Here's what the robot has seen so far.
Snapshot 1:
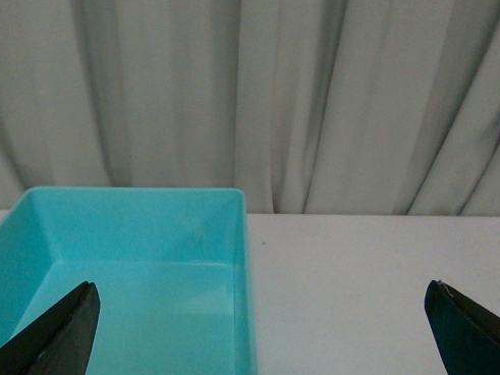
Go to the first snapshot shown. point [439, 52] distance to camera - 18.3 inches
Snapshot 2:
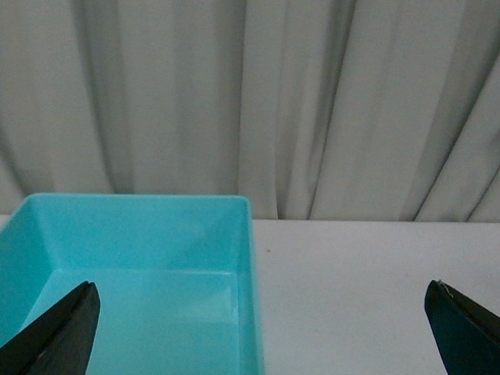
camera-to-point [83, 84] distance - 18.0 inches
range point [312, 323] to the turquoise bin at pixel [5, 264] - 12.4 inches
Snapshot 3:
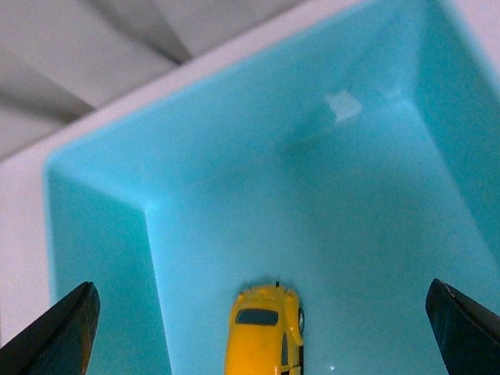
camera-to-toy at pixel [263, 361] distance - 9.1 inches
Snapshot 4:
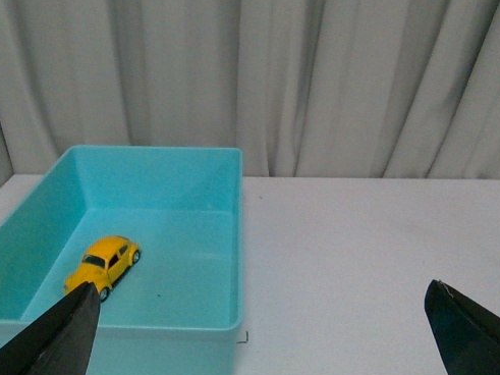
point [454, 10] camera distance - 21.9 inches
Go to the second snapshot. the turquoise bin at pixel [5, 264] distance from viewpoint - 14.7 inches
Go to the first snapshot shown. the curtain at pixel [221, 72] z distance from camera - 18.5 inches
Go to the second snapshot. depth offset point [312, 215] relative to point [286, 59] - 5.3 inches
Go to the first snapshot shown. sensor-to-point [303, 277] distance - 18.9 inches
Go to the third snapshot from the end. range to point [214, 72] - 18.3 inches
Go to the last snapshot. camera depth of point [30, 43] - 22.1 inches
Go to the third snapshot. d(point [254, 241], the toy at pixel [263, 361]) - 3.5 inches
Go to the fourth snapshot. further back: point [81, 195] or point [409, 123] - point [409, 123]
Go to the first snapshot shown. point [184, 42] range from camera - 17.5 inches
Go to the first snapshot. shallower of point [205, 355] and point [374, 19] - point [205, 355]
